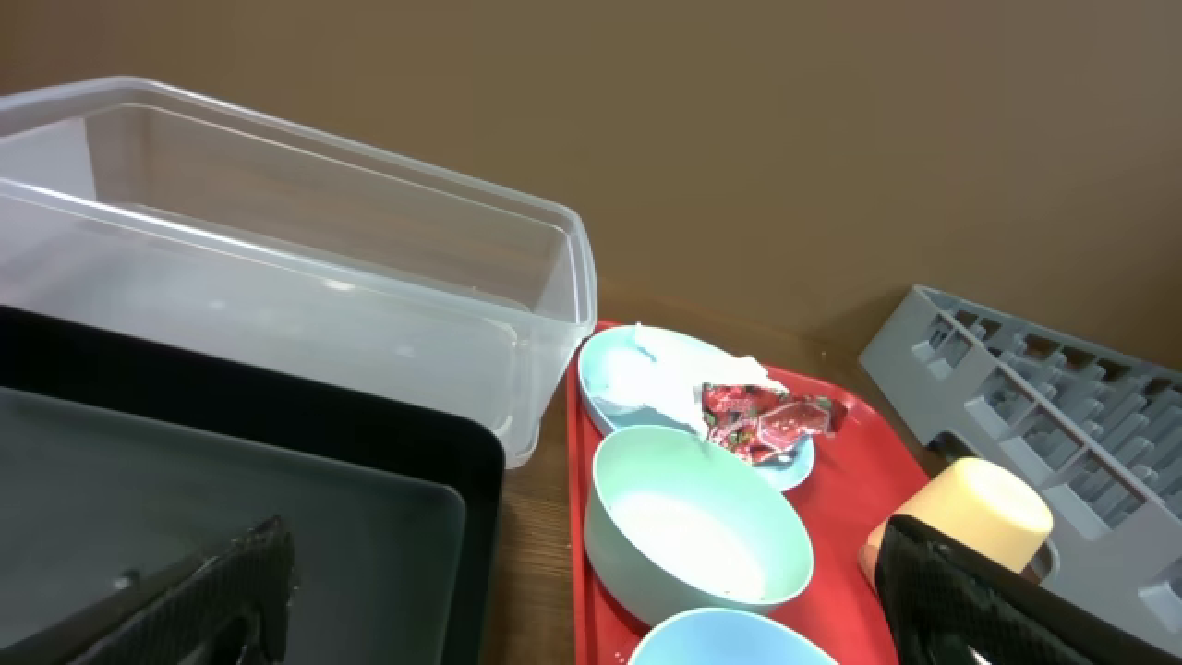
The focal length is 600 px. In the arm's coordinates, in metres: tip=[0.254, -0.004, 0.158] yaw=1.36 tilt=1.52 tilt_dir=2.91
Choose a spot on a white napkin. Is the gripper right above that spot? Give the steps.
White napkin: pixel (636, 375)
Spot straight below the gripper: below the picture
Error right in the picture ≈ 0.081 m
Error up in the picture ≈ 0.291 m
Picture right, in the arm's axes = (cos(yaw), sin(yaw)) = (cos(1.36), sin(1.36)) = (0.209, 0.978)
Picture up, in the arm's axes = (-sin(yaw), cos(yaw)) = (-0.978, 0.209)
Move = error right × picture right + error up × picture up = 0.081 × (0.209, 0.978) + 0.291 × (-0.978, 0.209) = (-0.268, 0.140) m
New position = tip + move = (0.254, -0.004) + (-0.268, 0.140) = (-0.014, 0.136) m
Distance to move = √((-0.268)² + 0.140²) = 0.302 m
Lined up (within 0.02 m)? 0.302 ≥ 0.02, so no
